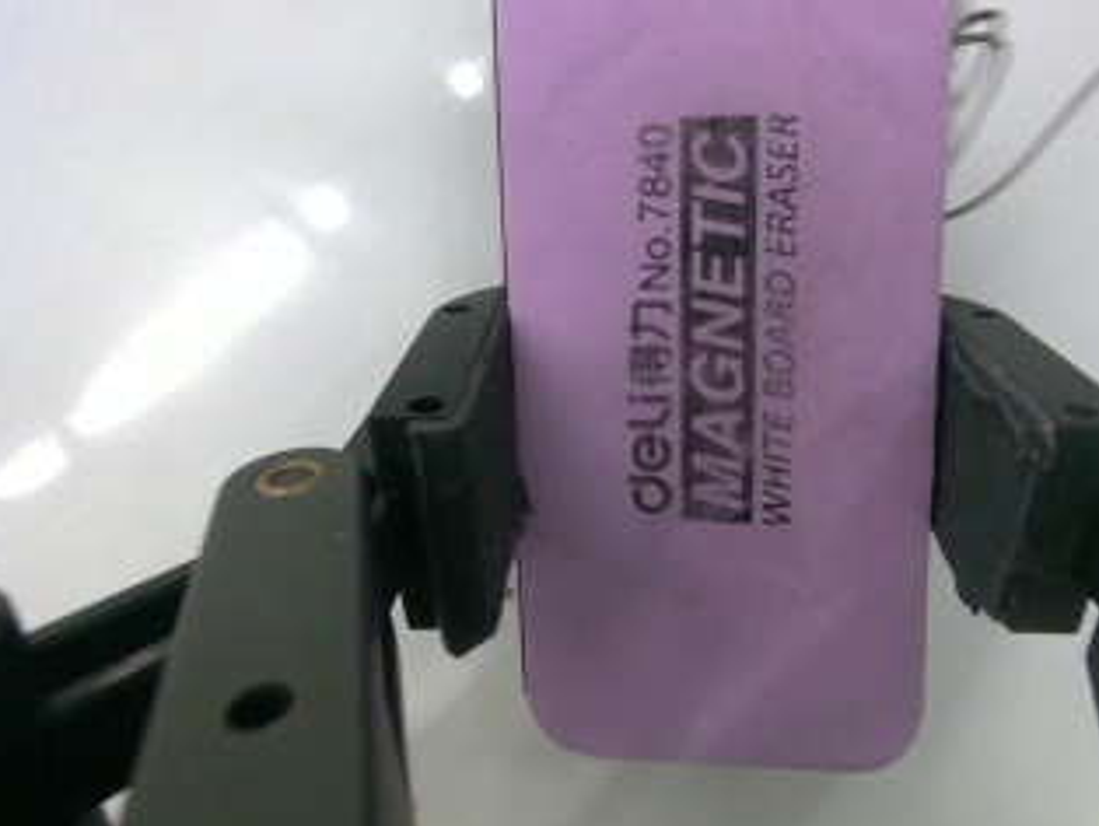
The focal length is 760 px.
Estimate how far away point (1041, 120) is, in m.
0.14
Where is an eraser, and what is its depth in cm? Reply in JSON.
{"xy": [722, 127], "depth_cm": 9.0}
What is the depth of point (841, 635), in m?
0.10
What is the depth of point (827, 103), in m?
0.09
